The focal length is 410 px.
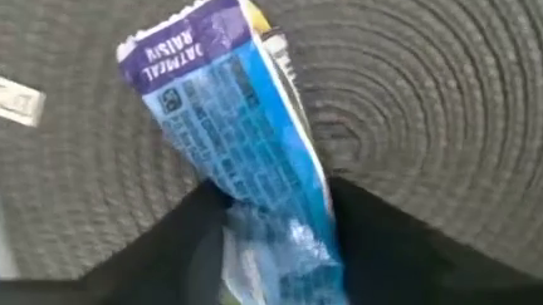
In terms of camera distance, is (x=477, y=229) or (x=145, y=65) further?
(x=477, y=229)

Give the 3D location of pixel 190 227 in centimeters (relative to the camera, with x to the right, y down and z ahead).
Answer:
(-1.5, 1.4, 7.4)

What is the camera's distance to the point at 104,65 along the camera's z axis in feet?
0.323

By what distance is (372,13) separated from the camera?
3.95 inches

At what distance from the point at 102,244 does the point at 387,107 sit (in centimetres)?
8.8

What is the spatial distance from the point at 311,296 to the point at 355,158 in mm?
38

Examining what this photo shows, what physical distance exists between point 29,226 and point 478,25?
0.428ft

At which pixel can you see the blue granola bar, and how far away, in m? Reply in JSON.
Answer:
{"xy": [239, 123], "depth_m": 0.082}

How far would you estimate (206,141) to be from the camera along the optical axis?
0.272 ft

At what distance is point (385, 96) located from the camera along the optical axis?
4.24 inches

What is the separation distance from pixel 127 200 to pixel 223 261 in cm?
3.3

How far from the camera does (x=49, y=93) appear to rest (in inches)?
3.90

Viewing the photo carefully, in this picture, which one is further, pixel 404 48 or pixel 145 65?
pixel 404 48

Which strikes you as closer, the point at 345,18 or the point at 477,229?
the point at 345,18

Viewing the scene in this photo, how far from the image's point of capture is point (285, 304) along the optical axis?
0.097 metres

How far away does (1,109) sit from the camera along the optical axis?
0.098m

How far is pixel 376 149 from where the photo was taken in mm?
113

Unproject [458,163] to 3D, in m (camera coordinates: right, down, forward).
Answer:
(0.051, 0.003, 0.116)
